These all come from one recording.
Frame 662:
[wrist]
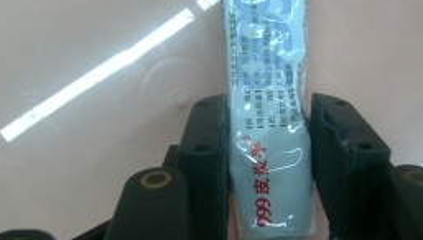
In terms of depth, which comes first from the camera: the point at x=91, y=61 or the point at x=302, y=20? The point at x=302, y=20
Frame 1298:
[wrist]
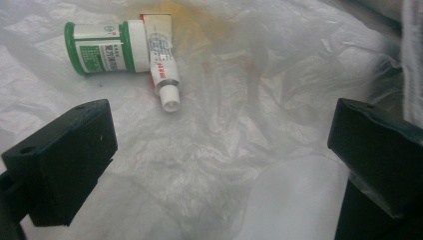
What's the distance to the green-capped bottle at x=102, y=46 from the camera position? ~15.8 cm
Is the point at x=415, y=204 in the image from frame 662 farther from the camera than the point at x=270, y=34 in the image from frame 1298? No
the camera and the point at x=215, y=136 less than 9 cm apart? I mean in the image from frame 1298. No
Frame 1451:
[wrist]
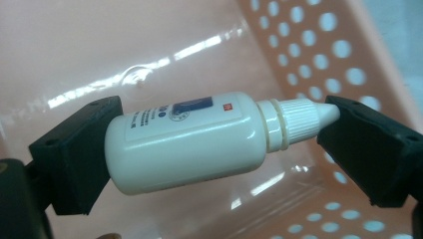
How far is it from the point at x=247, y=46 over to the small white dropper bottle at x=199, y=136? ~12.2 cm
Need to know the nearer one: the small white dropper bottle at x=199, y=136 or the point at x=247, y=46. The small white dropper bottle at x=199, y=136
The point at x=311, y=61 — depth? ~12.7 cm
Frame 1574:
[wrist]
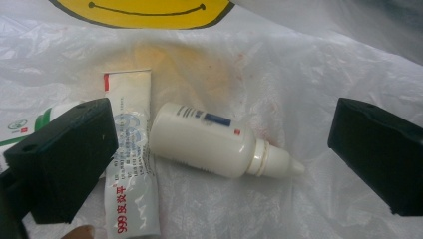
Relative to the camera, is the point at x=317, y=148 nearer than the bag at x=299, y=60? Yes
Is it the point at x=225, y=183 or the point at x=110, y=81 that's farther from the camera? The point at x=110, y=81
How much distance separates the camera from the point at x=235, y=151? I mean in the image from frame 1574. ~11.4 cm
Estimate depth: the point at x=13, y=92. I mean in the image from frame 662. ~12.0 cm
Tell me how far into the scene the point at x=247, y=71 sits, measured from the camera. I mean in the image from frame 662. ~9.5 cm
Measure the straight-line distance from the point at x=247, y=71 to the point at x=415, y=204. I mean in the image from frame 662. ~5.2 cm
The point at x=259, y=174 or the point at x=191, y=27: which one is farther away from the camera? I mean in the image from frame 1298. The point at x=191, y=27
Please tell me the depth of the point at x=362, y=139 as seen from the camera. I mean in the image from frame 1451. ~7.4 cm
